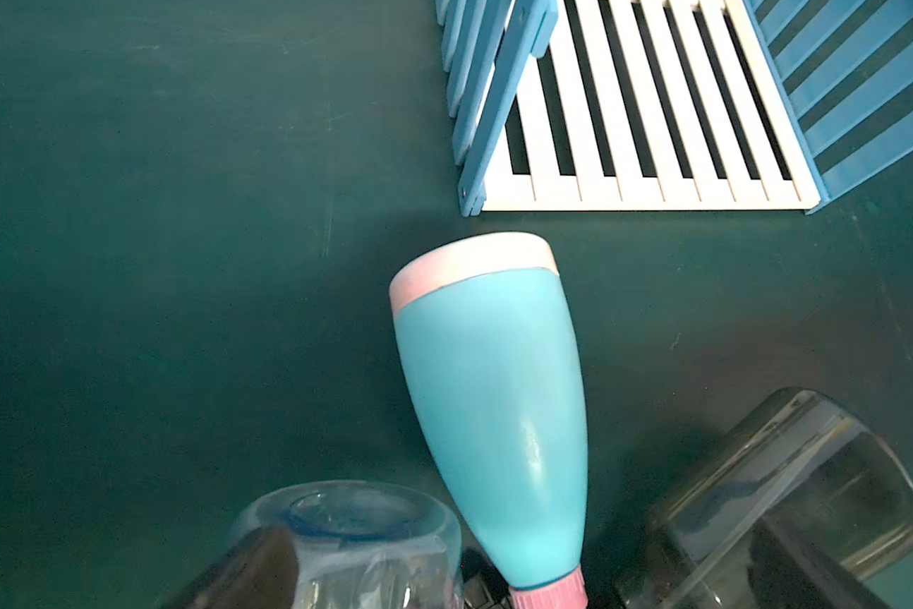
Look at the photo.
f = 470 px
the light-blue bottle at pixel column 478, row 299 L/R of the fingertips:
Left
end effector approach offset of the light-blue bottle at pixel column 478, row 299:
10cm
